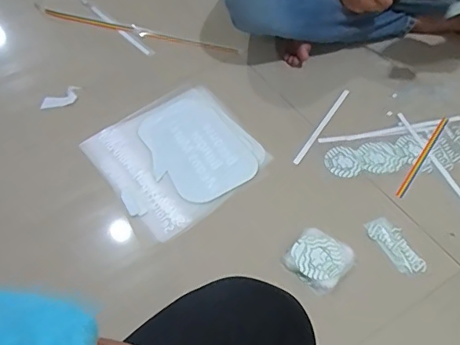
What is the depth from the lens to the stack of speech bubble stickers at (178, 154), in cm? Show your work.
Opposite edges: (121, 197), (226, 111)
Physical size parallel to the image plane ≈ 24.5 cm
Apparent size = √((226 − 121)² + (197 − 111)²) = 136 px
Focal length ≈ 490 px
Depth = focal length × physical size ÷ apparent size = 490 × 24.5 ÷ 136 = 88.3 cm
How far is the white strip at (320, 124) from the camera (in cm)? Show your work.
Opposite edges: (347, 90), (294, 164)
Physical size parallel to the image plane ≈ 17.2 cm
Apparent size = √((347 − 294)² + (164 − 90)²) = 91 px
Depth = focal length × physical size ÷ apparent size = 490 × 17.2 ÷ 91 = 92.6 cm
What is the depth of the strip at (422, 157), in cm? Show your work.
Opposite edges: (445, 117), (398, 197)
Physical size parallel to the image plane ≈ 16.5 cm
Apparent size = √((445 − 398)² + (197 − 117)²) = 93 px
Depth = focal length × physical size ÷ apparent size = 490 × 16.5 ÷ 93 = 86.9 cm
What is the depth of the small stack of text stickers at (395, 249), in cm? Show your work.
Opposite edges: (374, 219), (420, 273)
Physical size parallel to the image plane ≈ 11.0 cm
Apparent size = √((420 − 374)² + (273 − 219)²) = 71 px
Depth = focal length × physical size ÷ apparent size = 490 × 11.0 ÷ 71 = 75.9 cm
